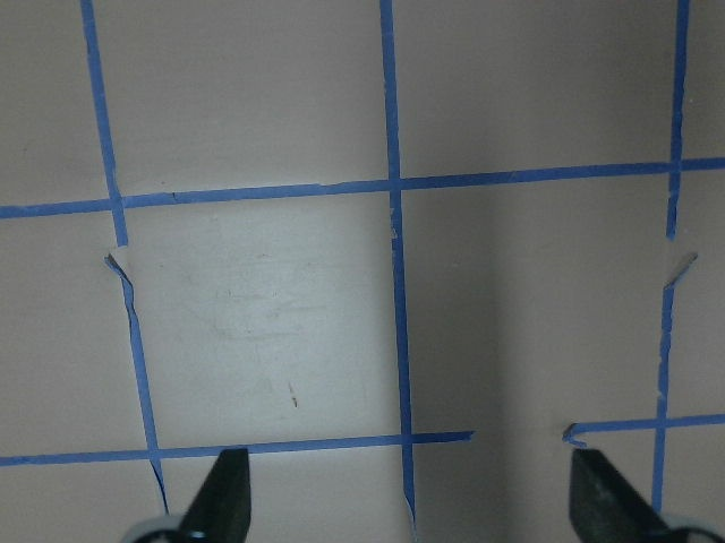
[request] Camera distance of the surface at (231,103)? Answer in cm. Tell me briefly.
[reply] It's roughly 44.0 centimetres from the lens.
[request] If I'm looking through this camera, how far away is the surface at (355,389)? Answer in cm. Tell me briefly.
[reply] The camera is 49.1 centimetres from the surface at (355,389).
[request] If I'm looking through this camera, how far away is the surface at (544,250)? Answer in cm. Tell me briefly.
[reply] The camera is 46.6 centimetres from the surface at (544,250).
